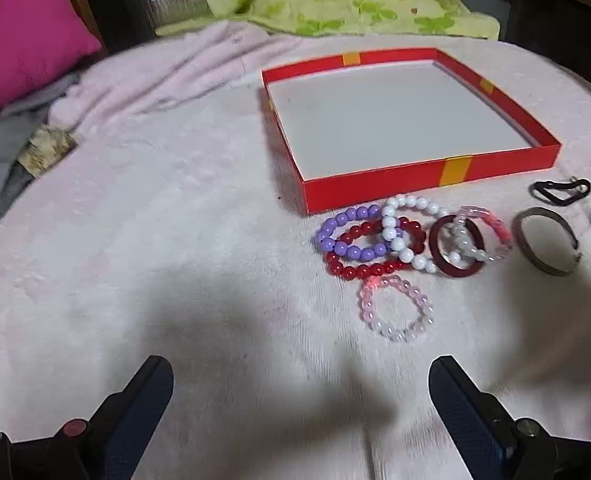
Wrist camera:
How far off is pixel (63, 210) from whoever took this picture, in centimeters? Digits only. 33.8
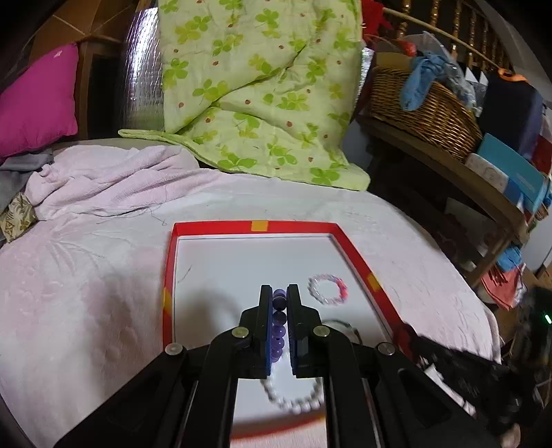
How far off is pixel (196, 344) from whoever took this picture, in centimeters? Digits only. 17.8
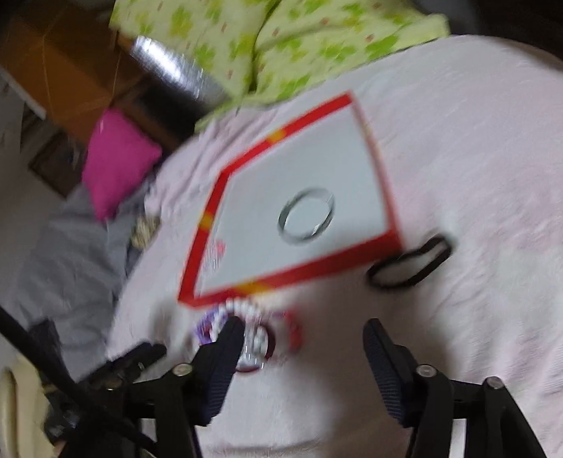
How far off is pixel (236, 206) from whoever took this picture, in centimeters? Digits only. 37.0
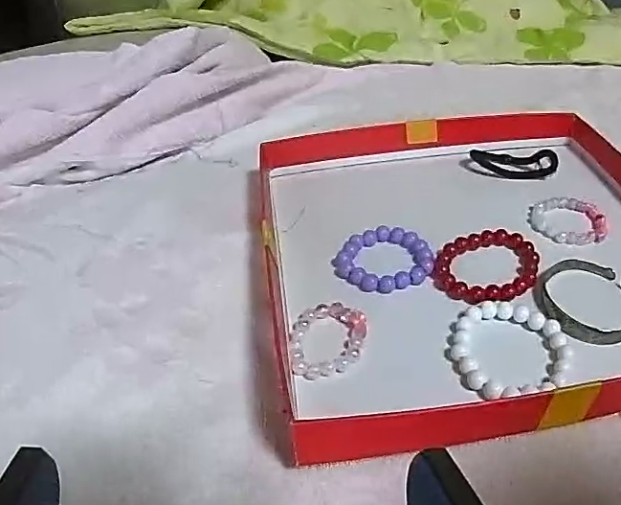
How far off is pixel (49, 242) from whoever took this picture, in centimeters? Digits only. 41.6
